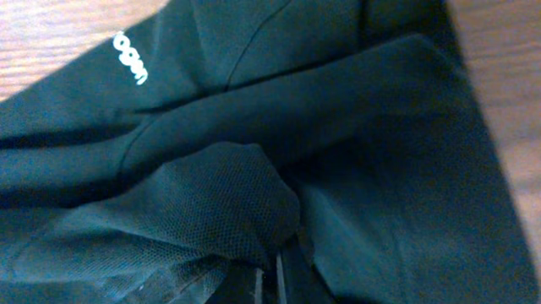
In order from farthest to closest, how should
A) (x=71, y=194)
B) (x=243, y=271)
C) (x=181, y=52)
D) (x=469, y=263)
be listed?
(x=71, y=194) > (x=181, y=52) > (x=469, y=263) > (x=243, y=271)

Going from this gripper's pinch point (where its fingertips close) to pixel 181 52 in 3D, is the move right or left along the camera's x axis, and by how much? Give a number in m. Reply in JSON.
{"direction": "left", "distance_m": 0.055}

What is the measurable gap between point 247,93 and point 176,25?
0.211ft

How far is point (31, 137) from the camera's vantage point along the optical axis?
0.660ft

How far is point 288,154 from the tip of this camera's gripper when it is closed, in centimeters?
7.5

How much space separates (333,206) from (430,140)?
0.211 ft

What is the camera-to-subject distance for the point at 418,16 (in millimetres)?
146

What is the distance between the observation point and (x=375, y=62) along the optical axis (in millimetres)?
150

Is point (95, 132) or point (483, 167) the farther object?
point (95, 132)

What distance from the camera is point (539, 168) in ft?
0.461

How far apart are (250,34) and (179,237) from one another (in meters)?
0.122

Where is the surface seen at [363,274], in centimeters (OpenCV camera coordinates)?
(5.3, 6.8, 15.1)

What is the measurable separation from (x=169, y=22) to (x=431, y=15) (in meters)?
0.153

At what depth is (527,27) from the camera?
0.138 m

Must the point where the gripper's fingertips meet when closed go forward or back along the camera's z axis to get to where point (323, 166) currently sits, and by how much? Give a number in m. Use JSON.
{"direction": "forward", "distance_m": 0.064}

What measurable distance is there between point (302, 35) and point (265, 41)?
2.1cm

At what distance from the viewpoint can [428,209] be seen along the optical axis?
0.146 metres

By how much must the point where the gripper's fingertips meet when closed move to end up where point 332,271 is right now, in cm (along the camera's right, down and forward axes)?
(3.7, 3.4, 6.2)

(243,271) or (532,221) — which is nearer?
(243,271)

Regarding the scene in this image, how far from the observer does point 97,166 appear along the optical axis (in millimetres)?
189

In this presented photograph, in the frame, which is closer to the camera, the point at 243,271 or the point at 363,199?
the point at 243,271

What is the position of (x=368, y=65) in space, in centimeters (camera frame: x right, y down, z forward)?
(5.6, -4.7, 15.0)

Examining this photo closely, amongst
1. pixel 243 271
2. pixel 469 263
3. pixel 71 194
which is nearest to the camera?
pixel 243 271

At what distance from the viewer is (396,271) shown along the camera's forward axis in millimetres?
145

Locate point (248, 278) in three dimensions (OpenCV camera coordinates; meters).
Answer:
(-0.005, 0.032, 0.069)

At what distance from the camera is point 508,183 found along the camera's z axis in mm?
142

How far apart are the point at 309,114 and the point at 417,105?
5.9cm
